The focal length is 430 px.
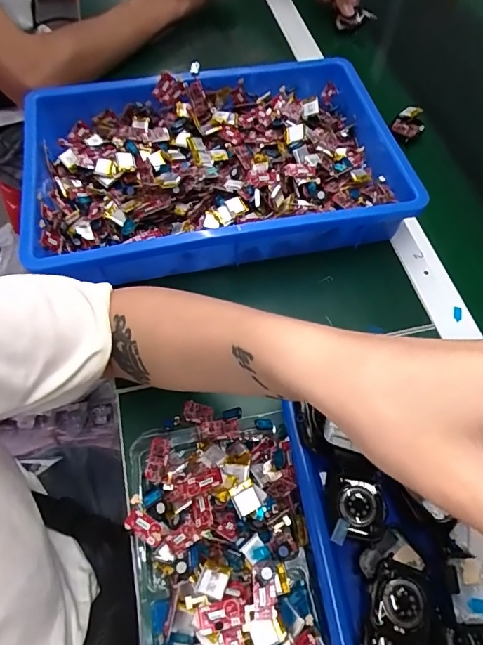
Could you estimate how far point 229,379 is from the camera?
24.7 centimetres

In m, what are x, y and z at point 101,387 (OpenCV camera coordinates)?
(-0.303, 0.140, 0.940)

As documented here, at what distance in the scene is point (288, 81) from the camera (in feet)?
1.74

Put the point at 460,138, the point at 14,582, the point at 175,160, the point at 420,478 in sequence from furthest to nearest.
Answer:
the point at 460,138 → the point at 175,160 → the point at 14,582 → the point at 420,478

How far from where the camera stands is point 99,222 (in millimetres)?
441

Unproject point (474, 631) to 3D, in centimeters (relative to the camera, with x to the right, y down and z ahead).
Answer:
(14.3, 18.9, 26.7)

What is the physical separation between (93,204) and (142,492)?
305mm

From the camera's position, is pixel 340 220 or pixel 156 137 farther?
pixel 156 137

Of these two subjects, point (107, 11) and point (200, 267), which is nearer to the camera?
point (200, 267)

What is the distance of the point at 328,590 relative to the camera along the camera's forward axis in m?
0.29

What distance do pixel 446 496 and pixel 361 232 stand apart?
0.31 meters

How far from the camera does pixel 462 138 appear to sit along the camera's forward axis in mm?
1366

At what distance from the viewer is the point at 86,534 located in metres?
0.45

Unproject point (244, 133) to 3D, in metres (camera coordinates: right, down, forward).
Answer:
(0.004, -0.217, 0.500)

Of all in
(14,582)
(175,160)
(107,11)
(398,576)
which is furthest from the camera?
(107,11)

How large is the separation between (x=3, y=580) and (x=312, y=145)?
0.45 m

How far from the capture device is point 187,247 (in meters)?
0.39

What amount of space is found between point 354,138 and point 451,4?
2.736ft

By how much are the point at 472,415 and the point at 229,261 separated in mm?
307

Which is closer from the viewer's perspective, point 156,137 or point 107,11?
point 156,137

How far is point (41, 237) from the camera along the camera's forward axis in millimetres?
401

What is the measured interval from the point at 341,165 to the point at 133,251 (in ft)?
0.82

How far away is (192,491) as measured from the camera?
301 millimetres
